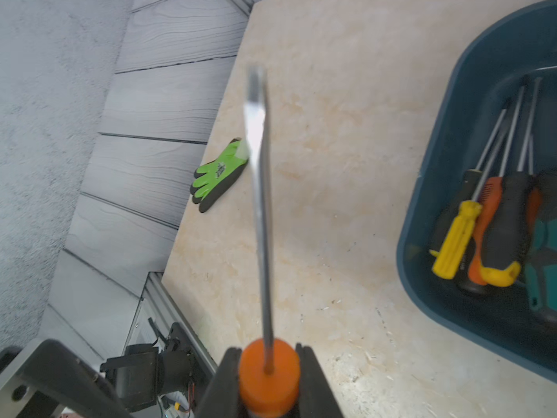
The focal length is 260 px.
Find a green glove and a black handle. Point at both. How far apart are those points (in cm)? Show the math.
Green glove: pixel (217, 174), depth ≈ 55.8 cm
Black handle: pixel (471, 174), depth ≈ 24.8 cm
Difference across the image ≈ 30.0 cm
Depth difference = 55.8 - 24.8 = 31.0 cm
Total distance = √(difference across the image² + depth difference²) = √(30.0² + 31.0²) = 43.1 cm
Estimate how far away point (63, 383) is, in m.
0.140
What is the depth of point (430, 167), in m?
0.235
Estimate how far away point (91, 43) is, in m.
0.556
